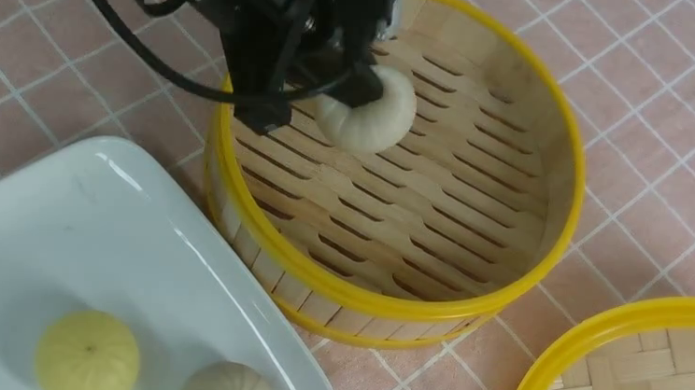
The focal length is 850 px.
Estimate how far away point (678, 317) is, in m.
0.512
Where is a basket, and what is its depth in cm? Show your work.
Pixel: (390, 242)
Edges: (256, 275), (555, 83)
Size in the image = sqrt((555 - 256)^2 + (275 - 83)^2) = 355 px
True size ≈ 22.8 cm
Distance from the camera = focal length * true size / size in the image = 850 * 22.8 / 355 = 54.6 cm
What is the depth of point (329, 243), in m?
0.509
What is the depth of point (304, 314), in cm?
49.6
